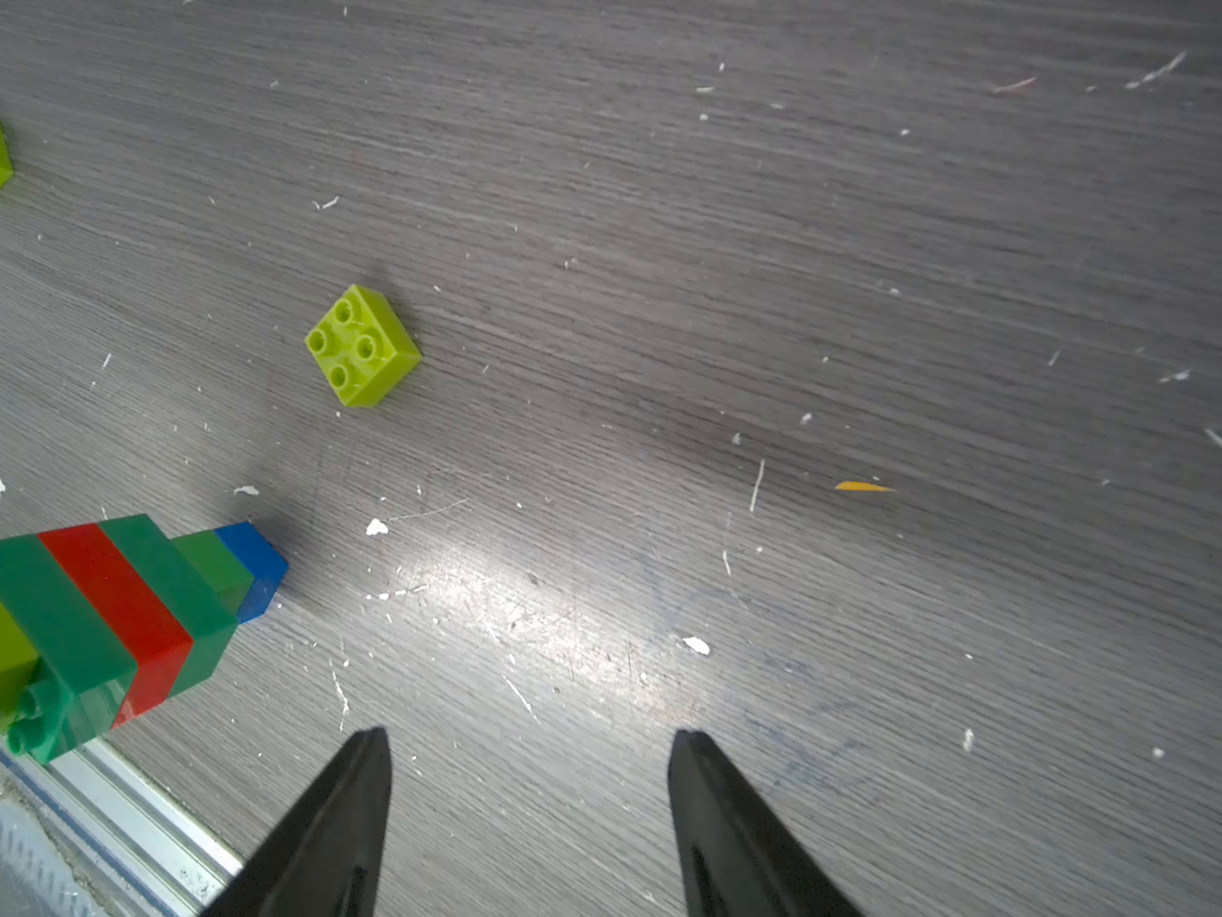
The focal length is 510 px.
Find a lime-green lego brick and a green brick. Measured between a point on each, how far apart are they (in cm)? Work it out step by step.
Lime-green lego brick: pixel (364, 351), depth ≈ 20.1 cm
Green brick: pixel (156, 558), depth ≈ 20.1 cm
Difference in the image plane ≈ 11.1 cm
Depth difference = 20.1 − 20.1 = 0.0 cm
Straight-line distance = √(difference in the image plane² + depth difference²) = √(11.1² + 0.0²) = 11.1 cm
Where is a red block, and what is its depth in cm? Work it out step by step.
Location: (156, 638)
Edges: (90, 524), (160, 702)
Span in the image = √((160 − 90)² + (702 − 524)²) = 191 px
Physical span ≈ 6.8 cm
Depth = focal length × physical span ÷ span in the image = 510 × 6.8 ÷ 191 = 18.2 cm
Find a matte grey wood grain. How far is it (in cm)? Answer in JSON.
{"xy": [853, 265], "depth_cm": 15.7}
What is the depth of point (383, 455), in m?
0.22
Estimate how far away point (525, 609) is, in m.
0.21
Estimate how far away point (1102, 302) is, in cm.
13.8
